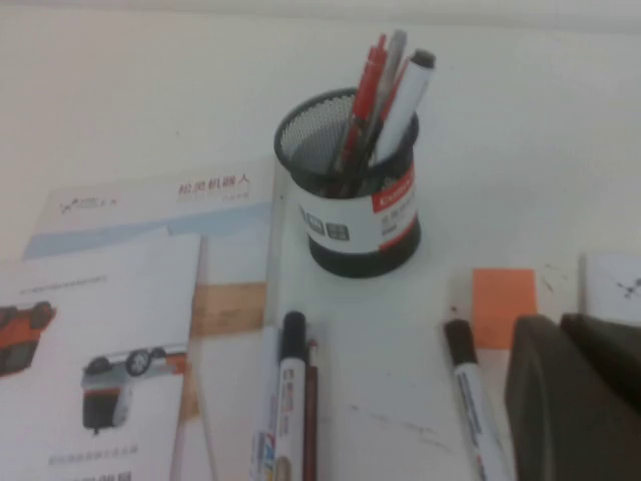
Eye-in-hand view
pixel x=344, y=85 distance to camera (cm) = 63.1
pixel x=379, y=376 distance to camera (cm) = 38.5
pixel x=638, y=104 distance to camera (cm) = 51.5
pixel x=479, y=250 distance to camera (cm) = 44.1
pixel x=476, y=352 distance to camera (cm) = 37.9
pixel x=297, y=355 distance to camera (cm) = 38.1
